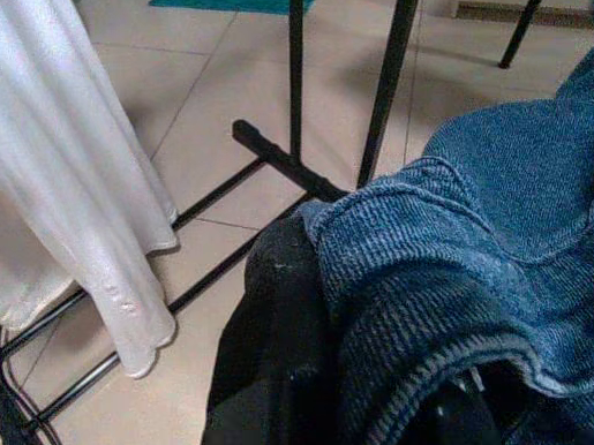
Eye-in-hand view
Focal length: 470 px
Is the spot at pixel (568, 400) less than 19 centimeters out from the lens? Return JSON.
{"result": true}

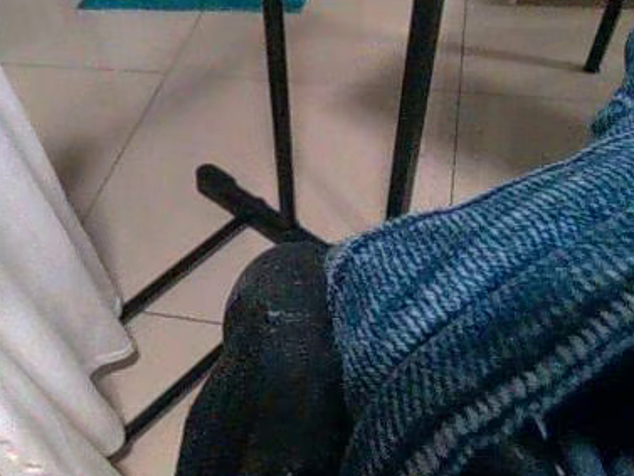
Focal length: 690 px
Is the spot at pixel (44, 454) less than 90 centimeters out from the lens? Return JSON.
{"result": true}

